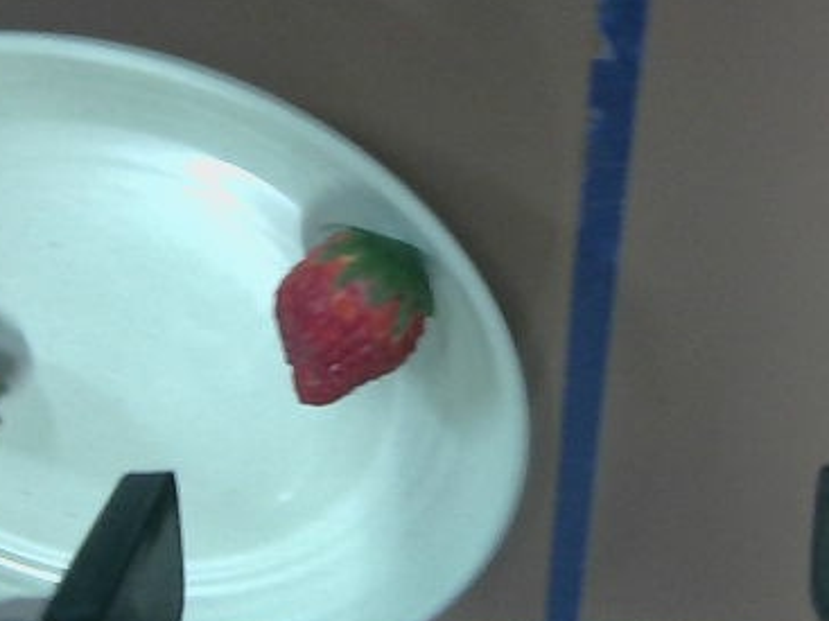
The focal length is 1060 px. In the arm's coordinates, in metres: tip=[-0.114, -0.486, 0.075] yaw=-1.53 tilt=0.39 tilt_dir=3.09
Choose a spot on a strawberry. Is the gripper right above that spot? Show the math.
Strawberry: pixel (351, 308)
Going straight down, the gripper lands at: (491, 285)
Gap right in the image ≈ -0.028 m
Gap up in the image ≈ -0.007 m
Image right, in the arm's axes = (cos(yaw), sin(yaw)) = (cos(-1.53), sin(-1.53)) = (0.041, -0.999)
Image up, in the arm's axes = (-sin(yaw), cos(yaw)) = (0.999, 0.041)
Move = gap right × image right + gap up × image up = -0.028 × (0.041, -0.999) + (-0.007) × (0.999, 0.041) = (-0.008, 0.028) m
Target = tip + move = (-0.114, -0.486) + (-0.008, 0.028) = (-0.122, -0.458) m
Length of the move = √((-0.008)² + 0.028²) = 0.029 m
Lined up (within 0.02 m)? 0.029 ≥ 0.02, so no
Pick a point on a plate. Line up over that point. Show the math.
Plate: pixel (96, 206)
Going straight down, the gripper lands at: (491, 285)
Gap right in the image ≈ -0.082 m
Gap up in the image ≈ 0.005 m
Image right, in the arm's axes = (cos(yaw), sin(yaw)) = (cos(-1.53), sin(-1.53)) = (0.041, -0.999)
Image up, in the arm's axes = (-sin(yaw), cos(yaw)) = (0.999, 0.041)
Move = gap right × image right + gap up × image up = -0.082 × (0.041, -0.999) + 0.005 × (0.999, 0.041) = (0.002, 0.082) m
Target = tip + move = (-0.114, -0.486) + (0.002, 0.082) = (-0.112, -0.404) m
Length of the move = √(0.002² + 0.082²) = 0.082 m
Lined up already (within 0.02 m)? 0.082 ≥ 0.02, so no
